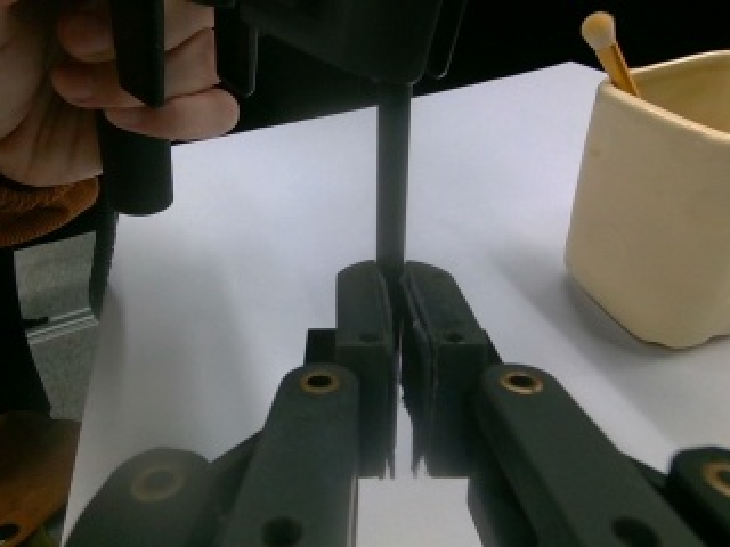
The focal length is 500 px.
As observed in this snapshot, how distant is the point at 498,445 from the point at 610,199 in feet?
0.639

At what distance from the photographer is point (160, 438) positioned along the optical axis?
0.227m

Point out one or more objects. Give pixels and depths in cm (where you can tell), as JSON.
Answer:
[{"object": "wooden stick", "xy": [610, 53], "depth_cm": 21.1}, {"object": "cup", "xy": [696, 215], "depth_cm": 19.0}, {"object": "black handle", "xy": [391, 181]}]

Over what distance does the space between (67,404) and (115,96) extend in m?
1.274

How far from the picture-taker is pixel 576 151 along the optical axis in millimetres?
400

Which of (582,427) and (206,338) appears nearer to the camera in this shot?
(582,427)

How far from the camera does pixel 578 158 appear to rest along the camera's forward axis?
391mm

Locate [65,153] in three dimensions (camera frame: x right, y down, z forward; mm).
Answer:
(-113, -45, 181)

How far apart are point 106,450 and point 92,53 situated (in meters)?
0.175

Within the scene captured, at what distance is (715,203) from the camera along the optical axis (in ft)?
0.607

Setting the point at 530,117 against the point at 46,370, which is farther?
the point at 46,370

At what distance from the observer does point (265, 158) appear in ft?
1.468

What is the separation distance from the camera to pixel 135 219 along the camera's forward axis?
387mm

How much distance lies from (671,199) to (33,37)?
9.13 inches

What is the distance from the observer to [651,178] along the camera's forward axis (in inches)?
7.95

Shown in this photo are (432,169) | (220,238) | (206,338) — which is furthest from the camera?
(432,169)

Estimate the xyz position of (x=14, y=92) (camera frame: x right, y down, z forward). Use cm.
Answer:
(-11.7, -6.1, 15.9)

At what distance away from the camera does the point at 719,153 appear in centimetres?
17.4
